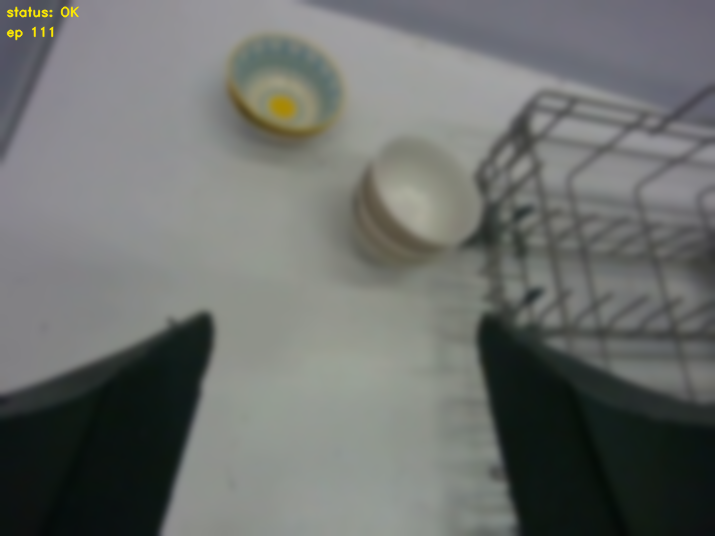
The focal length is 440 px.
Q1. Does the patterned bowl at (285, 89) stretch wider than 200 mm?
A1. No

